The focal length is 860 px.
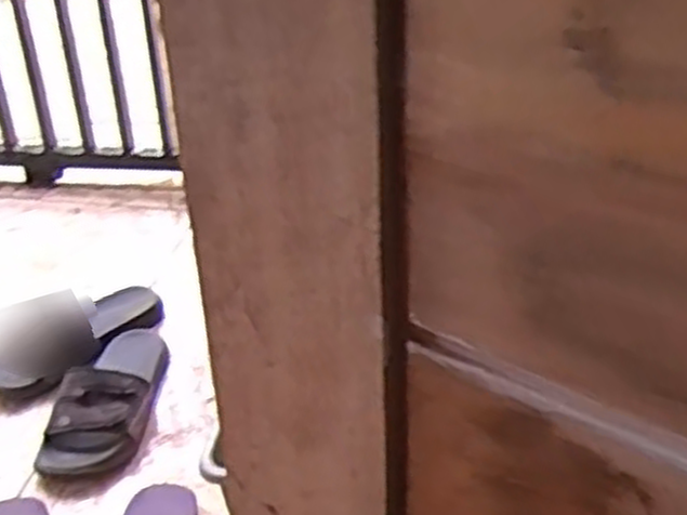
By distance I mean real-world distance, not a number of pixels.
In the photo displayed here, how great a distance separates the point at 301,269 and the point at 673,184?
15.6cm

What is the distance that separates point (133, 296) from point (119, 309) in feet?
0.115

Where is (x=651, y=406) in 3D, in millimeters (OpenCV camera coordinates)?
(96, 46, 265)

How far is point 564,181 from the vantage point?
0.816 feet

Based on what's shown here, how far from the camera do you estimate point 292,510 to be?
1.433ft

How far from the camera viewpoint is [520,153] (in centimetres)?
25.3

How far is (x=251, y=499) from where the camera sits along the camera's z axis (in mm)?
458

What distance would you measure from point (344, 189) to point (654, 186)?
0.114 meters

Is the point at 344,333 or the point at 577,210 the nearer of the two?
the point at 577,210

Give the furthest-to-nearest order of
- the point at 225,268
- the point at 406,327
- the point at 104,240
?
the point at 104,240 → the point at 225,268 → the point at 406,327

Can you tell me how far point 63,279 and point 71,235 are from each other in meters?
0.114

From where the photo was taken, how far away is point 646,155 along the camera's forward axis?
228mm

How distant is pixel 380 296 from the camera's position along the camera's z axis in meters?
0.321

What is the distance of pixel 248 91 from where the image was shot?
0.318 meters

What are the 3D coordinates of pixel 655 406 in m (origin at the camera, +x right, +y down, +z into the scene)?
(0.097, 0.046, 0.265)

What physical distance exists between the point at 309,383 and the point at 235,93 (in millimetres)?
130

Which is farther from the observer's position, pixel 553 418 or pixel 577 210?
pixel 553 418

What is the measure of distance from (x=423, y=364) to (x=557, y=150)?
11.5cm

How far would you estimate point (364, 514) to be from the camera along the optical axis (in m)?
0.399

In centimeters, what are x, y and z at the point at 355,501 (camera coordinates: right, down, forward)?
(0.6, 11.2, 39.8)

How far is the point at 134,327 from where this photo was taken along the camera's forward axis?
4.260 ft

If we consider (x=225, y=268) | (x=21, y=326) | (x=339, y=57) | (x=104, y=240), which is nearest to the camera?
(x=339, y=57)

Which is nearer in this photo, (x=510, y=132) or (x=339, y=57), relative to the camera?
(x=510, y=132)
